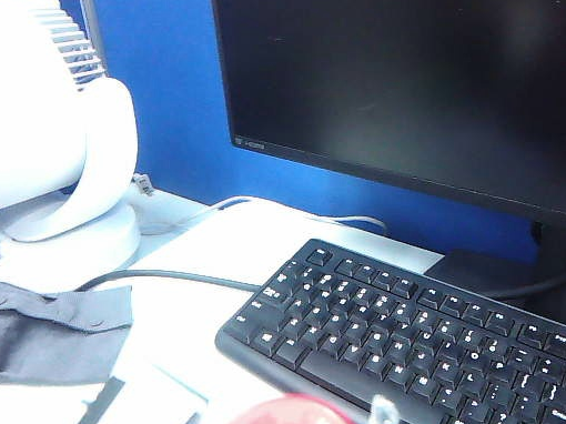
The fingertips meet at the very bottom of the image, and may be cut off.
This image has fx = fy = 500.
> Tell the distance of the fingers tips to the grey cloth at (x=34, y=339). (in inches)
15.5in
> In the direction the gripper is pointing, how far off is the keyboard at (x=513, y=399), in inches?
6.7in
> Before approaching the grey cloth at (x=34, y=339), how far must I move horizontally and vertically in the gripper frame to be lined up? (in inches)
Left by 9.4in / down by 8.4in
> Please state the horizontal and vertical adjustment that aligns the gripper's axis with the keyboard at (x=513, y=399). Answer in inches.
Right by 5.0in / down by 8.0in
